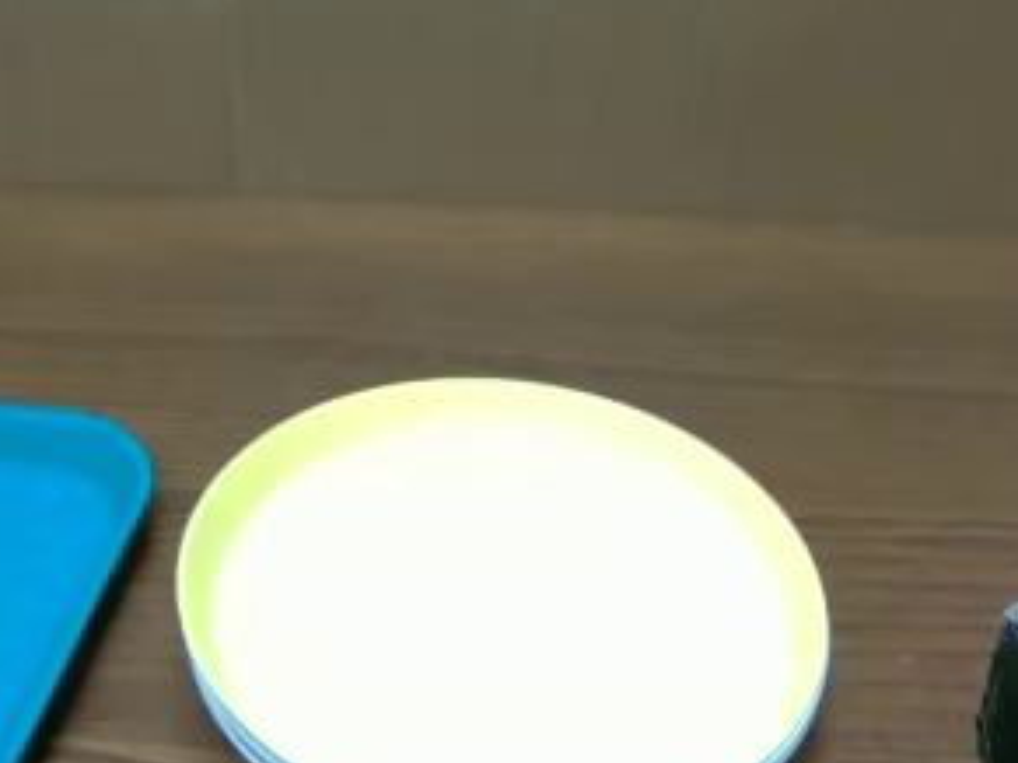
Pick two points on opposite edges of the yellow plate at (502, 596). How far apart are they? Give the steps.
True size: about 17.8 cm
Edge pixels: (181, 590), (827, 626)
Size in pixels = sqrt((827 - 181)^2 + (626 - 590)^2) = 647 px
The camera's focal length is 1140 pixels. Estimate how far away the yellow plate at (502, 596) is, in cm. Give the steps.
Depth = focal length * true size / size in pixels = 1140 * 17.8 / 647 = 31.4 cm
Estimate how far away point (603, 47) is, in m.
0.585
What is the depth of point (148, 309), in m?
0.518
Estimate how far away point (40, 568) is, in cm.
36.0
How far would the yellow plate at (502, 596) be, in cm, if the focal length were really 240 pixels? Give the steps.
Depth = focal length * true size / size in pixels = 240 * 17.8 / 647 = 6.6 cm
